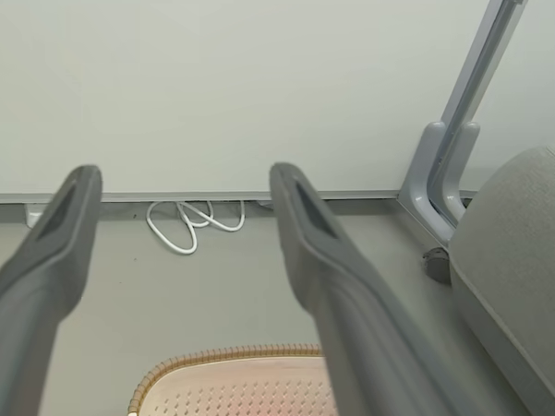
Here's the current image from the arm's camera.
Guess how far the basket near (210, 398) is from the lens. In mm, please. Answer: The basket near (210, 398) sits 516 mm from the camera.
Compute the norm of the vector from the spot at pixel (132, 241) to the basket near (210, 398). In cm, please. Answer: Measured in 3D, the distance from the spot at pixel (132, 241) to the basket near (210, 398) is 37.5 cm.
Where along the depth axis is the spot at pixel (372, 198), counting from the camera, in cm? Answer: The camera sees the spot at pixel (372, 198) at a depth of 98.0 cm.
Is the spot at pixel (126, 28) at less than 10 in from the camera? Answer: No.
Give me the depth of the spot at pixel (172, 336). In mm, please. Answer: Measured from the camera, the spot at pixel (172, 336) is 676 mm away.
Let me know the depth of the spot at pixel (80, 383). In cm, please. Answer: From the lens, the spot at pixel (80, 383) is about 58.5 cm away.
